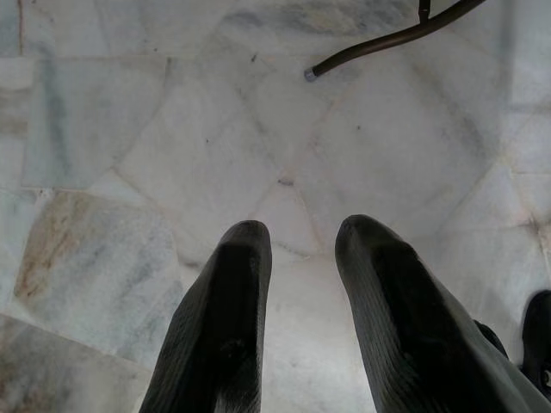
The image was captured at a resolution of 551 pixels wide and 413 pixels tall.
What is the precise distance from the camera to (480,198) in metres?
0.670

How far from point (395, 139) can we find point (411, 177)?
0.276 ft

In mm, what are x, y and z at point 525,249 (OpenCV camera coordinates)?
(460, 80, 647)

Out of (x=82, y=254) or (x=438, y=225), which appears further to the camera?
(x=82, y=254)

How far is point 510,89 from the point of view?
26.86 inches

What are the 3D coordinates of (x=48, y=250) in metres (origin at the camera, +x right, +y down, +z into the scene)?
(-0.559, 0.108, 0.846)

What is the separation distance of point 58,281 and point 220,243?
0.923 metres

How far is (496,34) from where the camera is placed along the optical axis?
0.696 metres

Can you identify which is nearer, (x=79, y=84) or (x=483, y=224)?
(x=483, y=224)

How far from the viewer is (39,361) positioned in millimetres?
831

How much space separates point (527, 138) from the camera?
2.190ft

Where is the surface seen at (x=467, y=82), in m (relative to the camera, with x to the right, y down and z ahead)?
(0.378, -0.249, 0.697)

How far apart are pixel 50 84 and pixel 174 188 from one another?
442 mm

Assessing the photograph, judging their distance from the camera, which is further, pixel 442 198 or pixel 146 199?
pixel 146 199

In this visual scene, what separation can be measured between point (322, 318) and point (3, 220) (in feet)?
2.699

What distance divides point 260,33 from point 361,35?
0.228 m

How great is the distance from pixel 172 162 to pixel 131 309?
0.347 m

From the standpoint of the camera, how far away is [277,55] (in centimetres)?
78.4

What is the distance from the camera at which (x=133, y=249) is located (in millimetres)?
801

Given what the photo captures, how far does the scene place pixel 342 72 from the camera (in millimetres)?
746

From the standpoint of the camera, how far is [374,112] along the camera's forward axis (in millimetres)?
724
